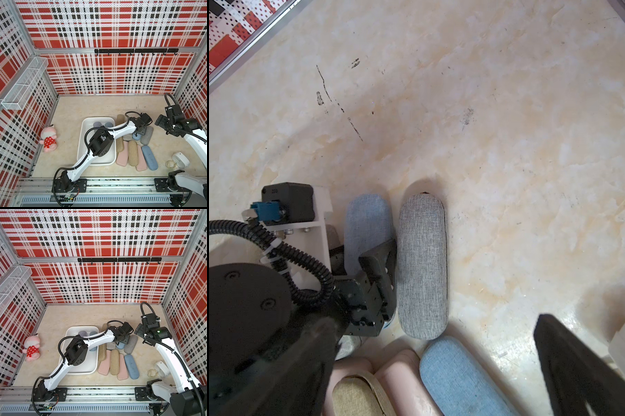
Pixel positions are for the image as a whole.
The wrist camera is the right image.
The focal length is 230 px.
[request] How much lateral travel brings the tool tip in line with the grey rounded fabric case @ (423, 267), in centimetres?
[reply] left 1.4cm
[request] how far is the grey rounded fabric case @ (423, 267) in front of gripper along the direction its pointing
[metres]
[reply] 0.155m
